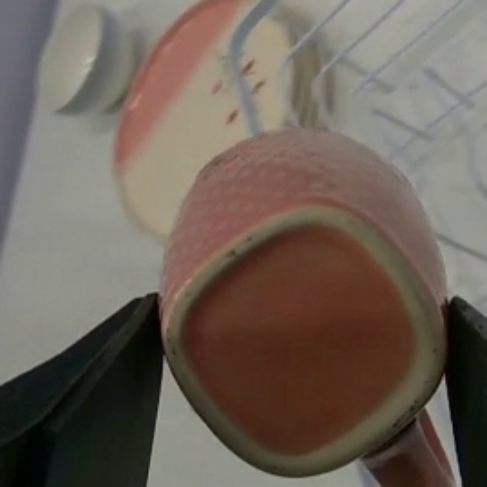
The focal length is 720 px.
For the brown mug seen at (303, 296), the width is 46 millimeters.
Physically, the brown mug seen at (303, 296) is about 68 millimeters in length.
